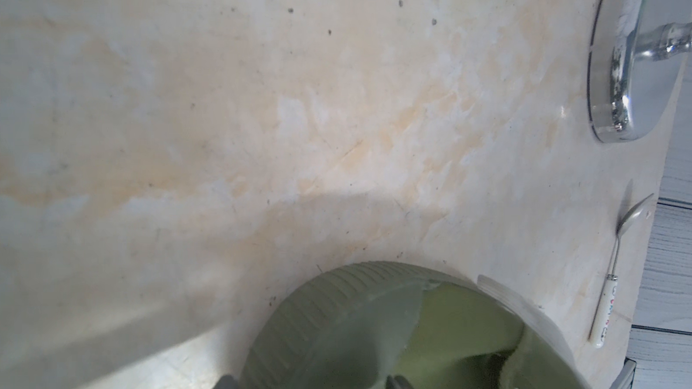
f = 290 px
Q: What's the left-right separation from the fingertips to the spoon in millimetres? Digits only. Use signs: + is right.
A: +368
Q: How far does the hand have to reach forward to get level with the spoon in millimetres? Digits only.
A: 217
